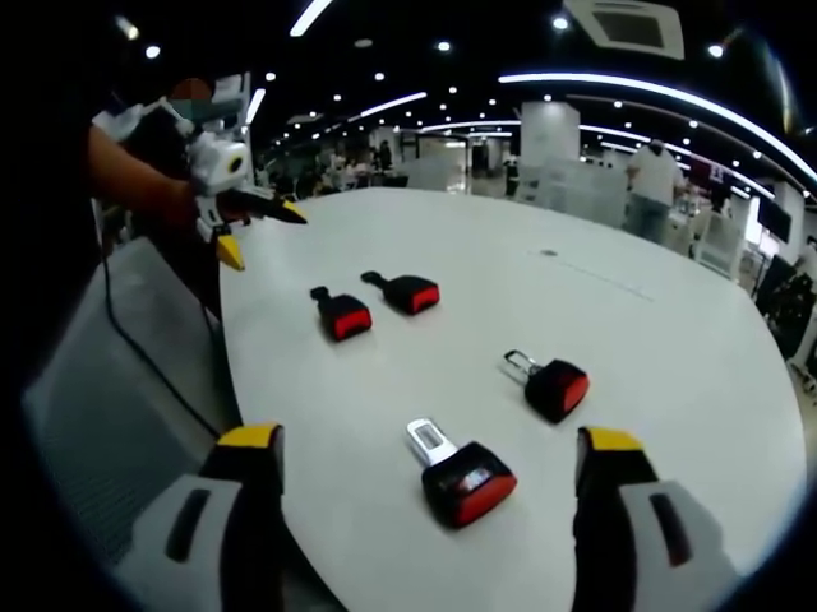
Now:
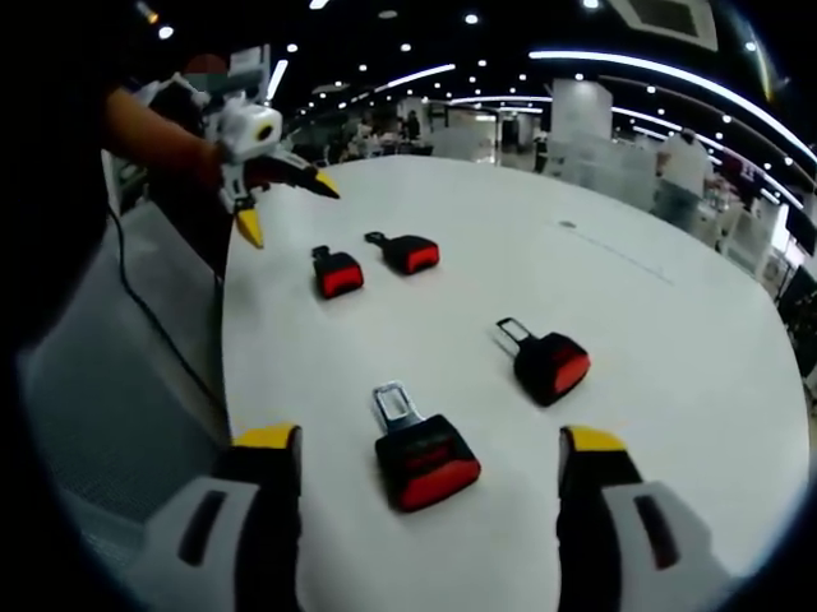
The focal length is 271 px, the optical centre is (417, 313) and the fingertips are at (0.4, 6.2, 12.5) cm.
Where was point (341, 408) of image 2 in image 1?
[376, 443]
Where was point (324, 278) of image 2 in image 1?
[335, 322]
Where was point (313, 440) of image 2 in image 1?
[356, 476]
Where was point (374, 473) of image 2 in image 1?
[422, 499]
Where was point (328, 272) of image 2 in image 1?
[338, 316]
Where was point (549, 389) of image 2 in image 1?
[558, 409]
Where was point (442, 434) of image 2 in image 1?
[479, 457]
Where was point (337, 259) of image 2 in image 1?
[341, 302]
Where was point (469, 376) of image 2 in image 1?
[486, 405]
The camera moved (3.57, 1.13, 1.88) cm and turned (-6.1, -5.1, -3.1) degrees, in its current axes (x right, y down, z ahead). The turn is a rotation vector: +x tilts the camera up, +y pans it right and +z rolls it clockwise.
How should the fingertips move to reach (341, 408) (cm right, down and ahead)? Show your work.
In image 1: (376, 443)
Lens distortion: small
Corrected for the turn = (376, 443) rotated by (6.1, 5.1, 3.1) degrees = (396, 406)
Shift in x = 396 − 341 = 55 px
Pixels from centre = 396 − 417 = -21 px
Depth = (focal length × move right − pixels from centre × move ahead) ÷ shift = (271 × 3.57 − (-21) × 1.88) ÷ 55 = (967.47 − (-39.48)) ÷ 55 = 1006.95 ÷ 55 = 18.3 cm
Right of the camera ≈ -5.6 cm
Down from the camera ≈ 7.0 cm
From the fingertips = (right, down, depth) − fingertips = (-5.6, 7.0, 18.3) − (0.4, 6.2, 12.5) = (-6.0, 0.8, 5.8) cm
Between the fingers? no
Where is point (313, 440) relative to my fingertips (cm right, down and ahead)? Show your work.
In image 1: (356, 476)
Lens distortion: large, but it mostly cancels out here
Corrected for the turn = (356, 476) rotated by (6.1, 5.1, 3.1) degrees = (376, 434)
Shift in x = 376 − 313 = 63 px
Pixels from centre = 376 − 417 = -41 px
Depth = (focal length × move right − pixels from centre × move ahead) ÷ shift = (271 × 3.57 − (-41) × 1.88) ÷ 63 = (967.47 − (-77.08)) ÷ 63 = 1044.55 ÷ 63 = 16.6 cm
Right of the camera ≈ -7.3 cm
Down from the camera ≈ 9.0 cm
From the fingertips = (right, down, depth) − fingertips = (-7.3, 9.0, 16.6) − (0.4, 6.2, 12.5) = (-7.7, 2.8, 4.1) cm
Between the fingers? no
